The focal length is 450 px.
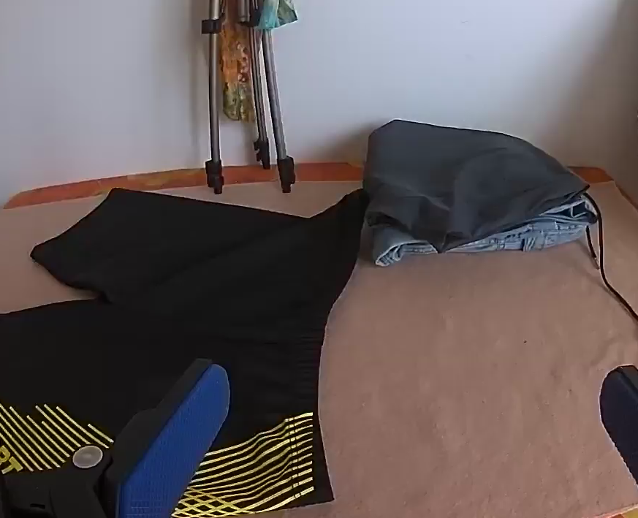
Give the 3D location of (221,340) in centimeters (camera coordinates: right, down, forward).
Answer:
(-9.0, 7.3, 39.9)

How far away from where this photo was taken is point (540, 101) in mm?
647

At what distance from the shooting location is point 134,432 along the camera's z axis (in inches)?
3.20

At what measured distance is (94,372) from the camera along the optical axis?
0.380 meters

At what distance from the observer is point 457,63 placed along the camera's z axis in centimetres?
63.1

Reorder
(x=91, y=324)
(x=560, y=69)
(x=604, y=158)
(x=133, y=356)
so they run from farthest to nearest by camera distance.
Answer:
1. (x=604, y=158)
2. (x=560, y=69)
3. (x=91, y=324)
4. (x=133, y=356)

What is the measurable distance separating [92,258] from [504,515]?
54.2 cm

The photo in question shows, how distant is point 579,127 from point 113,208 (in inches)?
31.11

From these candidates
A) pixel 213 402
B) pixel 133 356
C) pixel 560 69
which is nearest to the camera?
pixel 213 402

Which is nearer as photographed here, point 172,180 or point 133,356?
point 133,356

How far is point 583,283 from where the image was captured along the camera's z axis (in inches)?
17.14

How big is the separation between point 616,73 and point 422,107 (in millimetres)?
351

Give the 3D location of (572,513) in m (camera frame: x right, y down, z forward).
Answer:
(0.163, 0.182, 0.239)

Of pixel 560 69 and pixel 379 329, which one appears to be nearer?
pixel 379 329

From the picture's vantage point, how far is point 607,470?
0.258 meters

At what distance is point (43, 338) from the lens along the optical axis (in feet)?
1.379

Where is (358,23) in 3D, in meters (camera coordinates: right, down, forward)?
(0.047, -0.354, 0.612)

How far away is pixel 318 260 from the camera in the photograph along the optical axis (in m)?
0.487

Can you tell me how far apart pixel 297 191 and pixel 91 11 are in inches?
19.36

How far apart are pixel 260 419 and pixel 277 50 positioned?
1.789 feet

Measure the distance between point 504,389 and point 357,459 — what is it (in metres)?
0.136

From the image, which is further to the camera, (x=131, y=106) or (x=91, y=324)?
(x=131, y=106)

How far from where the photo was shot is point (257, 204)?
63.8 cm
